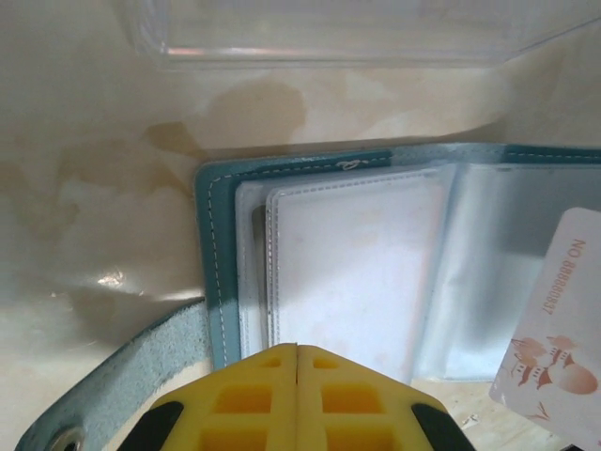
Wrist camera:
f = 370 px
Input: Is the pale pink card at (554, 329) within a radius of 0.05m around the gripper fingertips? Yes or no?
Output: no
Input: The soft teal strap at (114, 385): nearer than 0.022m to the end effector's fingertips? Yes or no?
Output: no
